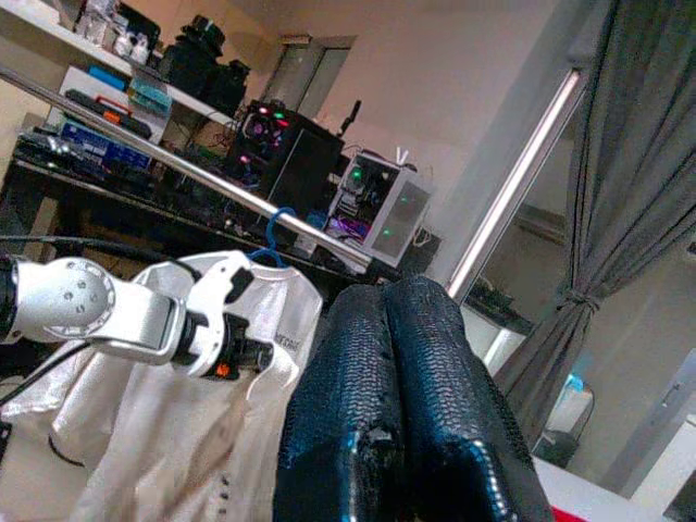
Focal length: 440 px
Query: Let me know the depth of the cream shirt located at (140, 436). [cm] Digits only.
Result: 67.1
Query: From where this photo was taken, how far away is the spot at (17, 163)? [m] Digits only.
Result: 1.074
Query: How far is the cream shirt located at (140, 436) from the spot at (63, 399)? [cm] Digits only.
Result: 14.9
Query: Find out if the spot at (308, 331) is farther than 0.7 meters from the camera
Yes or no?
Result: yes
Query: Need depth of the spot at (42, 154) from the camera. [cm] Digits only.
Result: 116.5
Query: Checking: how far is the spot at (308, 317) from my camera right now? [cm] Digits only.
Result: 86.0
